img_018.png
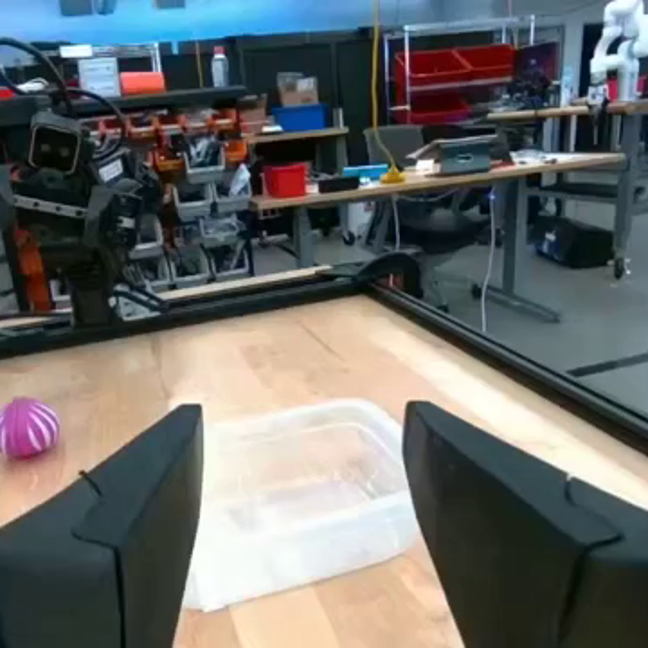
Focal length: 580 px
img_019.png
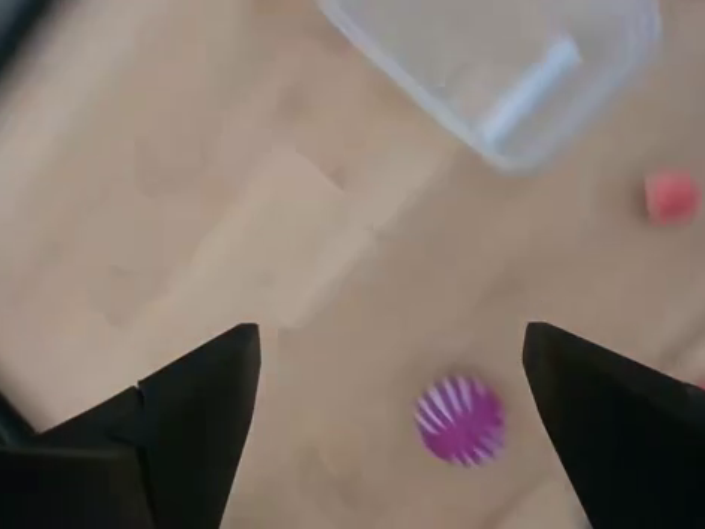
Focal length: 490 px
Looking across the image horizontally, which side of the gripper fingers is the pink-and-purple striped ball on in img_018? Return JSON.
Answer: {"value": "left"}
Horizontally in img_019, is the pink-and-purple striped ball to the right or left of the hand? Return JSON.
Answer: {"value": "right"}
